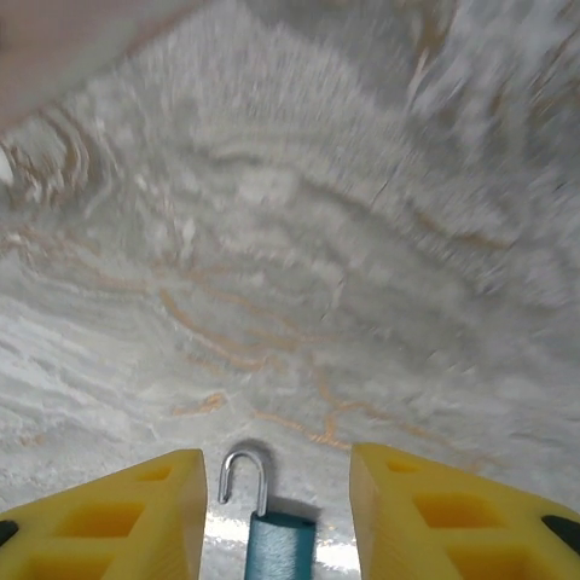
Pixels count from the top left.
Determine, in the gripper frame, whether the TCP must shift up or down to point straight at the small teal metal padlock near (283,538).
To aim directly at the small teal metal padlock near (283,538), the end effector must shift, in its own frame, down.
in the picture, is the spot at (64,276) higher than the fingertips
Yes.
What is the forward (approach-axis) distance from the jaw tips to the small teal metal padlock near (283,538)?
The gripper's remaining advance to be level with the small teal metal padlock near (283,538) is 4.6 cm.
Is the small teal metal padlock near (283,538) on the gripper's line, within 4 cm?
No.
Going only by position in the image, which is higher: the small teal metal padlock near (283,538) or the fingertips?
In the image, the fingertips appear higher than the small teal metal padlock near (283,538).
